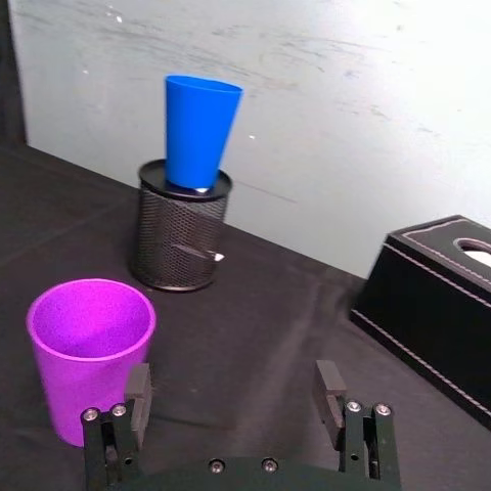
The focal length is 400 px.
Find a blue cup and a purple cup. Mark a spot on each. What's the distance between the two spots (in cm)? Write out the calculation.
Blue cup: pixel (199, 104), depth ≈ 29.8 cm
Purple cup: pixel (91, 327), depth ≈ 24.3 cm
Offset in the image plane ≈ 16.7 cm
Depth offset = 29.8 − 24.3 = 5.5 cm
Straight-line distance = √(offset in the image plane² + depth offset²) = √(16.7² + 5.5²) = 17.6 cm
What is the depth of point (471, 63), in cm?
53.3
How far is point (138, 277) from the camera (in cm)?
37.6
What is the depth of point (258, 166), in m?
0.748
